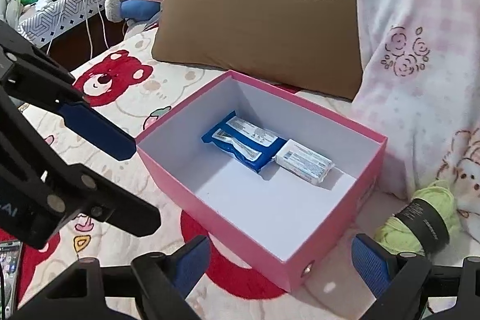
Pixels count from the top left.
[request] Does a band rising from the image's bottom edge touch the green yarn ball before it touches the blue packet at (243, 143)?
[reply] yes
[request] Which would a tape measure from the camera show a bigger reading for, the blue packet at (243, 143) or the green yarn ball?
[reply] the blue packet
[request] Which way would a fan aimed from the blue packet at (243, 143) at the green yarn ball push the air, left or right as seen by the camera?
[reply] right
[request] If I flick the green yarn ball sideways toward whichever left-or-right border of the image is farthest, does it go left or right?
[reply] left
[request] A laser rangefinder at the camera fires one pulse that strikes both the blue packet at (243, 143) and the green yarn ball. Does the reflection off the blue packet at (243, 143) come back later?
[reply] yes
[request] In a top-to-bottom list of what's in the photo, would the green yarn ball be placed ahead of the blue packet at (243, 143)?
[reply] no
